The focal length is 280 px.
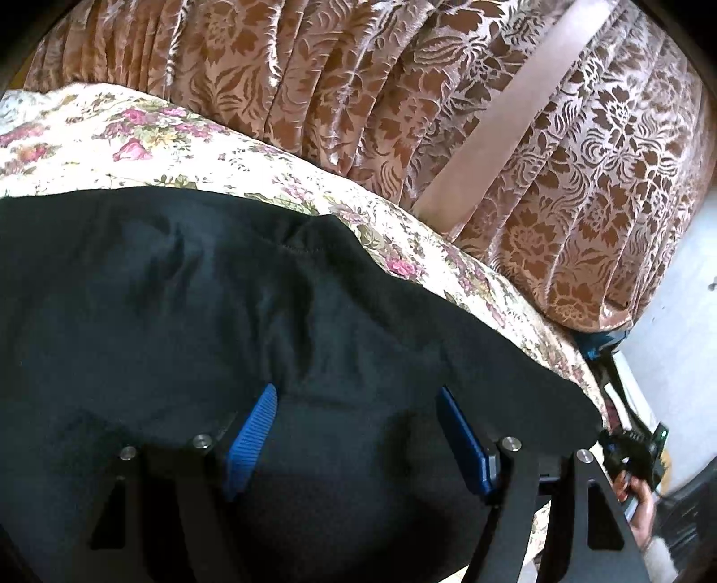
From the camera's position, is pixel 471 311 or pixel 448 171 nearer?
pixel 471 311

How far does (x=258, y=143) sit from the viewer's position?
0.370m

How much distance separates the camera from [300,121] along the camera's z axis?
399 millimetres

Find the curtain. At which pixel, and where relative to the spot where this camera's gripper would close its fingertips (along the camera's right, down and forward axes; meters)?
(515, 135), offset (0.292, -0.359, 0.233)

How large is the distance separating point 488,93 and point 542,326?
0.617 metres

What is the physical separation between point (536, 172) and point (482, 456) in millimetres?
642

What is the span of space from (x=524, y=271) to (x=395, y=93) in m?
0.588

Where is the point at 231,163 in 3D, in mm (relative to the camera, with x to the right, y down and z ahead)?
(-151, -182, 277)

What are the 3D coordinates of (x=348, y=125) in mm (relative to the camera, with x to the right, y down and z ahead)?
(-13, -338, 416)

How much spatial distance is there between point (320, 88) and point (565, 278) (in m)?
0.758

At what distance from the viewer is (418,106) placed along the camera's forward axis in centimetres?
35.9

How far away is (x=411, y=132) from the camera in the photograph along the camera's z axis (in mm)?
393

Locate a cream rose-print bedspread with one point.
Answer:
(90, 143)

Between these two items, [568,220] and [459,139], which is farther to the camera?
[568,220]

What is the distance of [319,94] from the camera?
1.186ft

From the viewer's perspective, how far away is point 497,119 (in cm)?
35.3

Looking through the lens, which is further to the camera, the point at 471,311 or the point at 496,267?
the point at 496,267

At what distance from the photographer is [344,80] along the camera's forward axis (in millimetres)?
338

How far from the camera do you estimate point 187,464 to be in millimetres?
55

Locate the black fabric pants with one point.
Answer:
[179,314]
